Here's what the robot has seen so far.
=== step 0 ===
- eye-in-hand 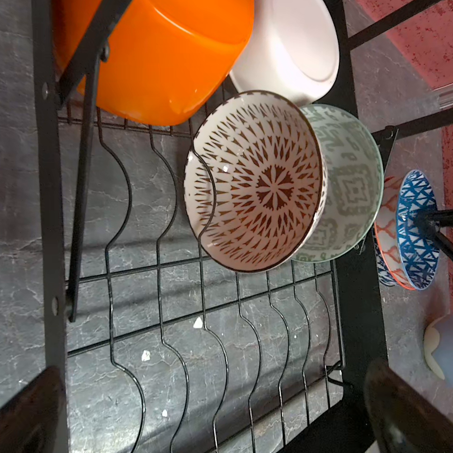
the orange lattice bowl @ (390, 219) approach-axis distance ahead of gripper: 19 cm.
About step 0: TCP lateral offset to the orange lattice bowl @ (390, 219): Right by 17 cm.
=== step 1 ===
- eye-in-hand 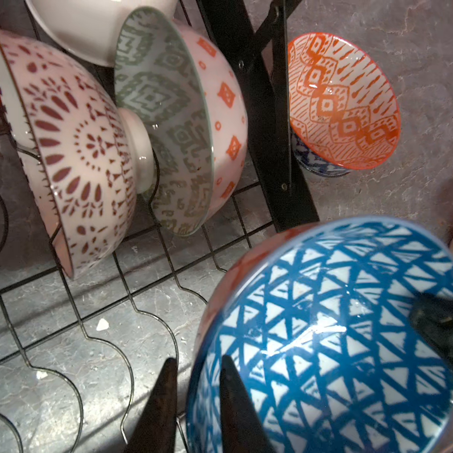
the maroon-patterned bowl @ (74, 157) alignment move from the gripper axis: Left by 4 cm, up by 7 cm.
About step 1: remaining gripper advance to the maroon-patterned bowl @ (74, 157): 3 cm.
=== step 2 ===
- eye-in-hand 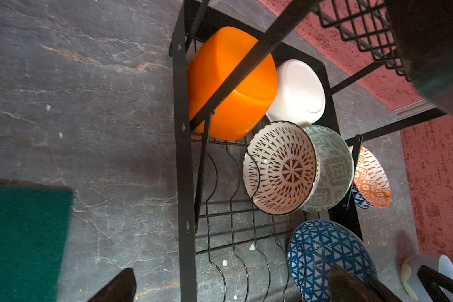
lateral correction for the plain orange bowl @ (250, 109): Right.
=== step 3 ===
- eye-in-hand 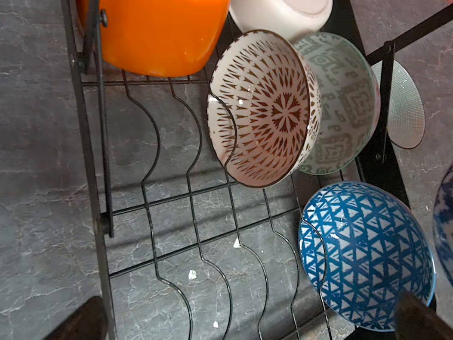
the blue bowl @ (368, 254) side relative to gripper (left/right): Right.
